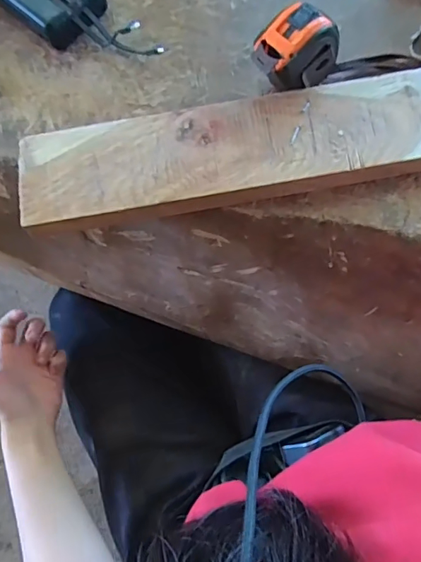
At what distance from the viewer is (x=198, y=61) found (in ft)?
1.457

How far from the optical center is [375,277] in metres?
0.407

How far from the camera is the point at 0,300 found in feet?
3.762

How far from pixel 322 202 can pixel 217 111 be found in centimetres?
11.5

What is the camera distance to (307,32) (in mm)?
368

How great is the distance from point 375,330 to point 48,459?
1.124ft

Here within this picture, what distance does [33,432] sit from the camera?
0.472 meters

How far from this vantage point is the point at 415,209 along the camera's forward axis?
38.6cm

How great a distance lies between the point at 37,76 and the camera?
45.2 centimetres

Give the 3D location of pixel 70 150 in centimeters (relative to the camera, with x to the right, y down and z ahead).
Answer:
(-11.3, -10.5, 39.9)

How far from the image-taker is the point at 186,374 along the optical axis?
0.542 meters

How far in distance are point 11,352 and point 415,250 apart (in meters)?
0.413

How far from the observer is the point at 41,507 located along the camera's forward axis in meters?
0.426

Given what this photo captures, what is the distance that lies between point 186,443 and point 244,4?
0.448m

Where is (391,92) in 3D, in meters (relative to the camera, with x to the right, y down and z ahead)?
(0.150, -0.155, 0.388)

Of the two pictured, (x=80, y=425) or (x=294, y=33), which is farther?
(x=80, y=425)

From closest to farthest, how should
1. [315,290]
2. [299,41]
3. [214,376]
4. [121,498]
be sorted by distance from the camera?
[299,41] → [315,290] → [121,498] → [214,376]

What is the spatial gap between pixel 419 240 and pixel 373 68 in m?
0.167

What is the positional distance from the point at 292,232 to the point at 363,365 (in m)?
0.176

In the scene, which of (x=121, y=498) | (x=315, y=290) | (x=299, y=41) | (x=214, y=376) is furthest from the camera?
(x=214, y=376)

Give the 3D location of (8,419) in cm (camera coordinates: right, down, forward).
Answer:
(-19.4, 13.5, 46.6)

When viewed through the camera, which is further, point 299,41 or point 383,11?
point 383,11

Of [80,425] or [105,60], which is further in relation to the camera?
[80,425]
